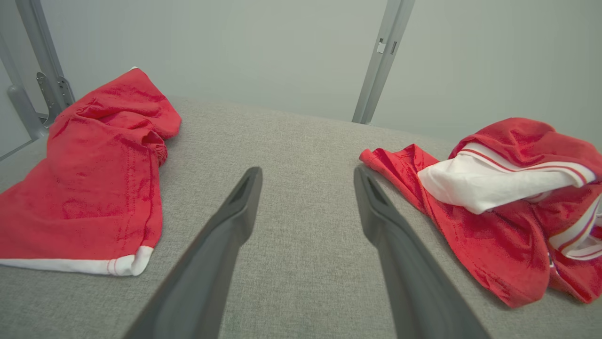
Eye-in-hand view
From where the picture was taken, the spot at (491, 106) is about 743 mm away.
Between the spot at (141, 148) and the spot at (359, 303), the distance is 231 mm.
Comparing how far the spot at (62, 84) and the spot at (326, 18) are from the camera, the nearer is the spot at (326, 18).
